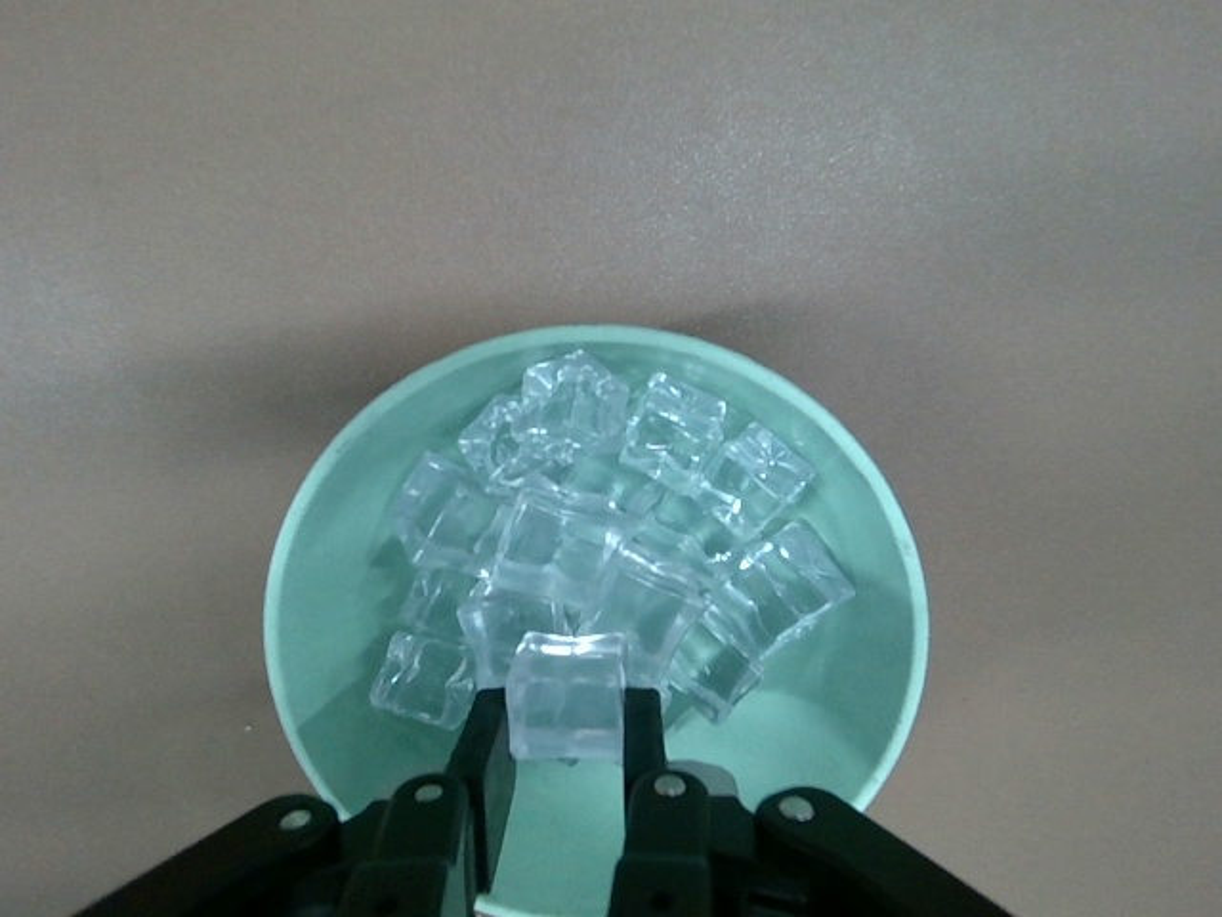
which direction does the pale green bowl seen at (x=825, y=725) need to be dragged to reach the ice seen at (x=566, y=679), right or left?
left

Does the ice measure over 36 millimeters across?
No

